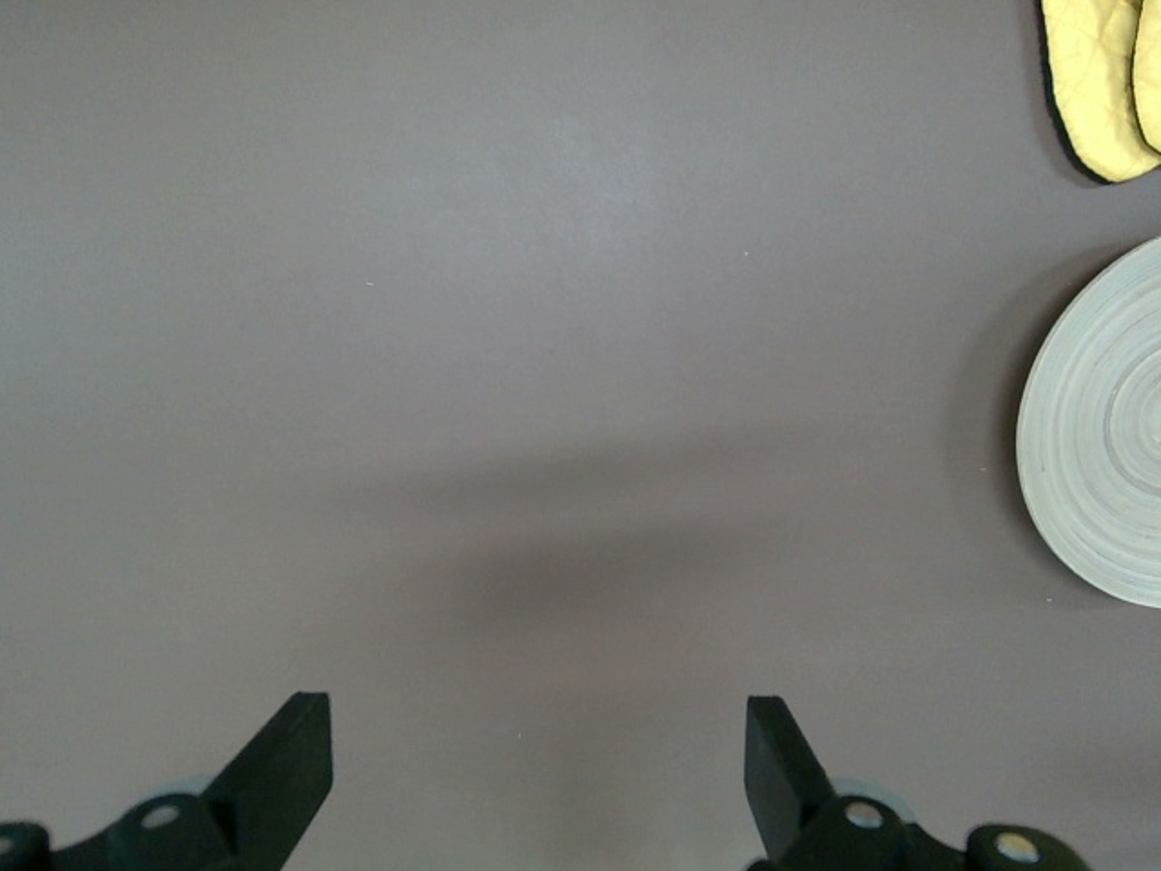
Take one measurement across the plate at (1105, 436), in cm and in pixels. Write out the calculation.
Physical size ≈ 23.1 cm
Opposite edges: (1088, 283), (1088, 583)
Size in pixels = 583 - 283 = 300 px
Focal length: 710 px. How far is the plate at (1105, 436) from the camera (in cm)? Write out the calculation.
Depth = focal length × physical size / size in pixels = 710 × 23.1 / 300 = 54.7 cm
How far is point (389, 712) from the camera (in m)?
0.59
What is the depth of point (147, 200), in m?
0.51
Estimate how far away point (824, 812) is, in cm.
10.7
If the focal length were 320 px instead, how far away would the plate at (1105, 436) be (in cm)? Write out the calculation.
Depth = focal length × physical size / size in pixels = 320 × 23.1 / 300 = 24.6 cm
